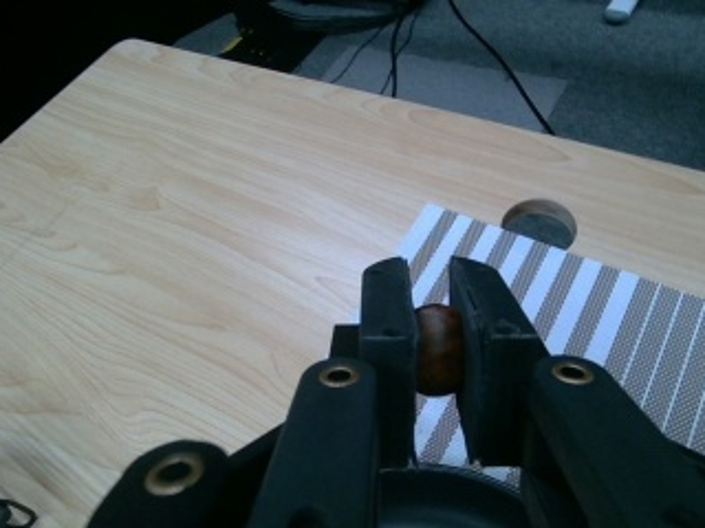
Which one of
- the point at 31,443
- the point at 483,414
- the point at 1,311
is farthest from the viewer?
the point at 1,311

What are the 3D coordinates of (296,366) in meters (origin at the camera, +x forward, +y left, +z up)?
(0.311, 0.036, -0.066)

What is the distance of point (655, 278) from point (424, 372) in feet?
0.840

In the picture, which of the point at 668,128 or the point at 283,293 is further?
the point at 668,128

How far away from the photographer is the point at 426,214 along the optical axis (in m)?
0.347

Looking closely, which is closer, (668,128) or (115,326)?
(115,326)

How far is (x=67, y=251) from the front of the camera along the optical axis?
42.1 centimetres

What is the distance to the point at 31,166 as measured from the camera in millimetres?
498

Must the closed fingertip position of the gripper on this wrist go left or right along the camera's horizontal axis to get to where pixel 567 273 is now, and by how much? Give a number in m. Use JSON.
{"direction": "right", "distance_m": 0.120}

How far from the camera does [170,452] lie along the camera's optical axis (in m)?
0.060

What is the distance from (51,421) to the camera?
336mm

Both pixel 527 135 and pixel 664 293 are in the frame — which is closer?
pixel 664 293

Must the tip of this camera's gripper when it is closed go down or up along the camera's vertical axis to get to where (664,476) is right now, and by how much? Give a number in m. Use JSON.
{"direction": "down", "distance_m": 0.016}

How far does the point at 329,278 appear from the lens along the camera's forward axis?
34.0 cm

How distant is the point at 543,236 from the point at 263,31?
1.506 metres

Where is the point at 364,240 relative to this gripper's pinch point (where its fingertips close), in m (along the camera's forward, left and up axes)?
(0.238, 0.008, 0.023)

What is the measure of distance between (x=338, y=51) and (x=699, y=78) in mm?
1027

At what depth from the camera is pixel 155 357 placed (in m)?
0.342

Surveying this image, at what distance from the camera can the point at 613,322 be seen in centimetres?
27.3

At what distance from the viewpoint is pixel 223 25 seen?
167.6 centimetres

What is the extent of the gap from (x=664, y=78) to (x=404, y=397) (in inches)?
56.28

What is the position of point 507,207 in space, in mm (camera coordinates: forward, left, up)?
(333, -110, 40)

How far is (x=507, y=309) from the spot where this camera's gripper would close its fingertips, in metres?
0.030

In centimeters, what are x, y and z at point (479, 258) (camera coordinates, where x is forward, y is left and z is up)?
(31.8, -8.6, 0.4)

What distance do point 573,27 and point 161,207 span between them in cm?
137.8

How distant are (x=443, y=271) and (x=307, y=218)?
0.117 meters

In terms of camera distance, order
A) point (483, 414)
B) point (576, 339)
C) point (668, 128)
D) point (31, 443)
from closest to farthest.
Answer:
point (483, 414) < point (576, 339) < point (31, 443) < point (668, 128)
